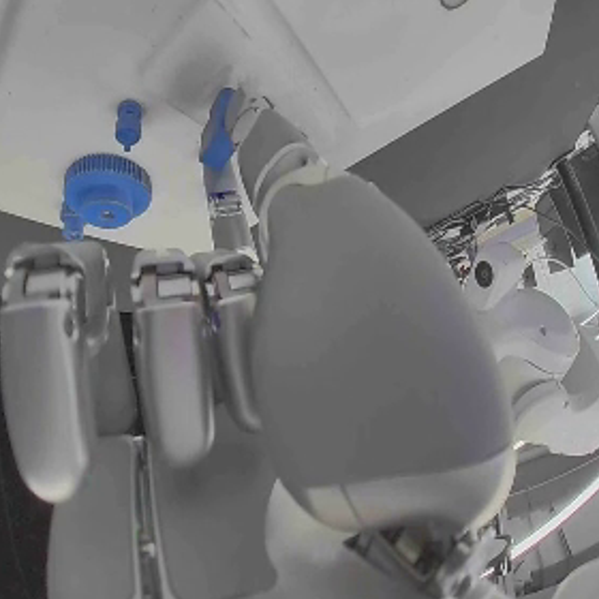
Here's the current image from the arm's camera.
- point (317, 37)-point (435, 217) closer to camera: point (317, 37)
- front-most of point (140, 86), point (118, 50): point (118, 50)
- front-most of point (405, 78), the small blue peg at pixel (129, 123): the small blue peg at pixel (129, 123)
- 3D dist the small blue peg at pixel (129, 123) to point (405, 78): 16.1 cm
